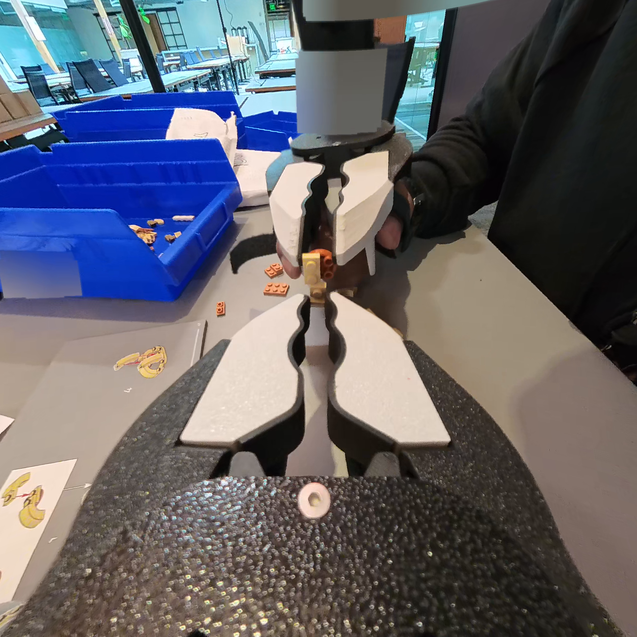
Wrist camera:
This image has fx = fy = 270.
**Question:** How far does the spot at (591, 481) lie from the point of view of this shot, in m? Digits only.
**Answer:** 0.150

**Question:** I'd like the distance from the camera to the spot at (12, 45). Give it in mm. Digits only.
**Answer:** 4205

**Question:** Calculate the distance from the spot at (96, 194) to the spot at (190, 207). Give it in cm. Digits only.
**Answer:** 14.6

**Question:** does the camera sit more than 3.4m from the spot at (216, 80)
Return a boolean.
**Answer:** true

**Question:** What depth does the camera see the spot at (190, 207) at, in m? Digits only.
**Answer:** 0.399

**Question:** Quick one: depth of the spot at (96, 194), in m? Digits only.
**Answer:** 0.403

